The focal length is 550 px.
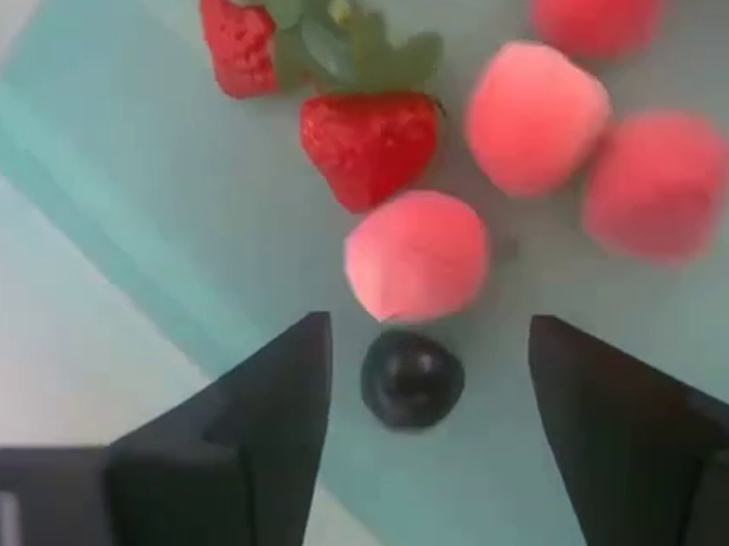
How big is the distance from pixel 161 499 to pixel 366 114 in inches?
3.85

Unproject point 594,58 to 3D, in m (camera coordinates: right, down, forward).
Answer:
(0.053, -0.050, 0.124)

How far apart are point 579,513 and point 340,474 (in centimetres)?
9.2

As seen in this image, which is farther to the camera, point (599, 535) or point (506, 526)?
point (506, 526)

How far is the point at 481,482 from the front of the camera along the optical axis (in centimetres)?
15.6

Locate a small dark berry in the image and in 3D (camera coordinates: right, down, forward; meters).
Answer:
(411, 379), at (0.012, 0.026, 0.136)

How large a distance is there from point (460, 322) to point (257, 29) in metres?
0.090

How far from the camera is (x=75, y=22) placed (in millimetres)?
167

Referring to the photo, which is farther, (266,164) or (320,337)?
(266,164)

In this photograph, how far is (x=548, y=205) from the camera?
0.141m

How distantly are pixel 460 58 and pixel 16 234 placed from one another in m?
0.152

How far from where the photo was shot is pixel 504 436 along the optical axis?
6.00 inches

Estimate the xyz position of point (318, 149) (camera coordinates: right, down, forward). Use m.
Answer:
(-0.011, -0.030, 0.132)

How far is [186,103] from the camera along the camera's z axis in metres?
0.162

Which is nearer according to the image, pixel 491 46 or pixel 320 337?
pixel 320 337

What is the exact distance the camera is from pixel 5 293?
0.186m

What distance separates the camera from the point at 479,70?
0.462ft

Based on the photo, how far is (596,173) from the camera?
4.73 inches
